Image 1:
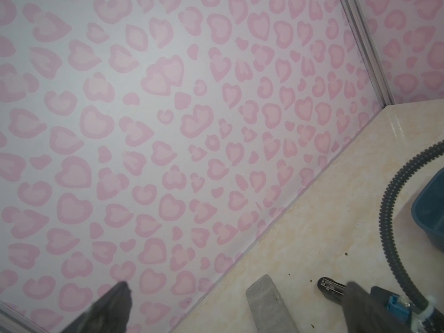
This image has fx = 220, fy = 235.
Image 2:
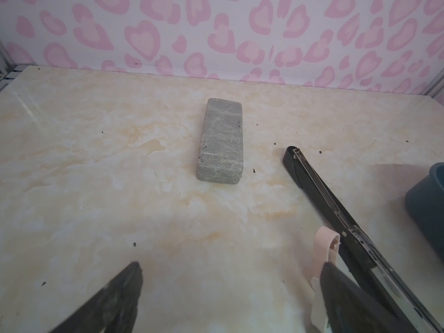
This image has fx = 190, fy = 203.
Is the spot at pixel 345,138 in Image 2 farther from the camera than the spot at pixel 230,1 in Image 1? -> no
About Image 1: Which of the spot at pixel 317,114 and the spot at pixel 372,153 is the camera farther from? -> the spot at pixel 317,114
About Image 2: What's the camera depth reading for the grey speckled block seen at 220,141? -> about 28.5 cm
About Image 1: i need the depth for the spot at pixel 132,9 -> about 53.1 cm
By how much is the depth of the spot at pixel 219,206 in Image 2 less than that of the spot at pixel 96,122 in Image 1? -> 27.3 cm
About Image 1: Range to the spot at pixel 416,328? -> about 20.3 cm
